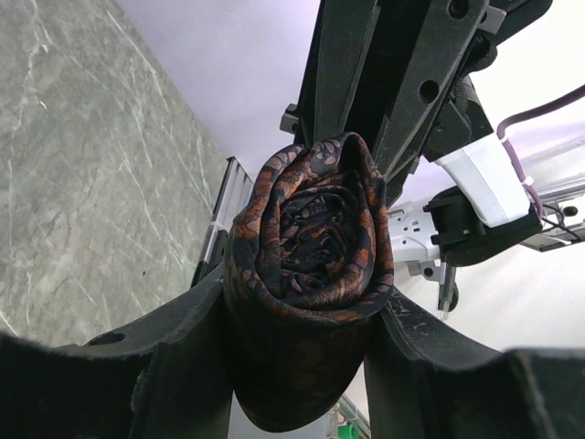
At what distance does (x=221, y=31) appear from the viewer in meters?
0.63

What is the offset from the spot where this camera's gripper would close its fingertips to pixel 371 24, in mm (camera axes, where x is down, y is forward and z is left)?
(-98, 9, -27)

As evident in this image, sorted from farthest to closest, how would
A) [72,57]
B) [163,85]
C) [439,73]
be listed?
1. [163,85]
2. [72,57]
3. [439,73]

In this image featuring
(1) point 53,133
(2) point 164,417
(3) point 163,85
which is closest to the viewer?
(2) point 164,417

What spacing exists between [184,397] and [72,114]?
18.74 inches

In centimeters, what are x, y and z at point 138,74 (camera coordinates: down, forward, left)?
(-21.5, 60.2, 22.7)

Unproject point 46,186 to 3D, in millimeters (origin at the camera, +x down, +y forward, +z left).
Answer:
(-33, 410, 245)

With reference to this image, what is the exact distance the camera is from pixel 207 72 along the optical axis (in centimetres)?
68.2

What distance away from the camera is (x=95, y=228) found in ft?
1.48

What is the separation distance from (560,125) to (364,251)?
0.89m

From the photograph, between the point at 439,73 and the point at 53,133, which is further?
the point at 53,133

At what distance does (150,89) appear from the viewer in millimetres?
621

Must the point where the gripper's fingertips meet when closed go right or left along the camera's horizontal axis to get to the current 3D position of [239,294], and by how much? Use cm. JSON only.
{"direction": "left", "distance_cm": 1.8}

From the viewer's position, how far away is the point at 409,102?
0.526 feet

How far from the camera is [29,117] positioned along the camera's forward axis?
1.364ft

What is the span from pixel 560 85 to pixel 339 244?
750 mm

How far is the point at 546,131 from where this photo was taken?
78.7 centimetres

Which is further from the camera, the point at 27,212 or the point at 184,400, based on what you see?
the point at 27,212

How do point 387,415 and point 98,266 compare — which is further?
point 98,266

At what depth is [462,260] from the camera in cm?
49.0

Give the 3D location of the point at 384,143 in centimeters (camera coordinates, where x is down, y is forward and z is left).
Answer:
(-3.2, 16.2, -3.8)

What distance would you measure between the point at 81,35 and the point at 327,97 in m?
0.48

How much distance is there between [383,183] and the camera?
112mm

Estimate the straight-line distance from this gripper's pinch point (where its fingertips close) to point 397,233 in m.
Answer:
0.39

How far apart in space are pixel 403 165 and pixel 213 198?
543 mm

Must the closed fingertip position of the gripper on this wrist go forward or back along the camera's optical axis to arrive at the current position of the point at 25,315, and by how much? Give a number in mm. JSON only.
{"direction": "forward", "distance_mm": 208}
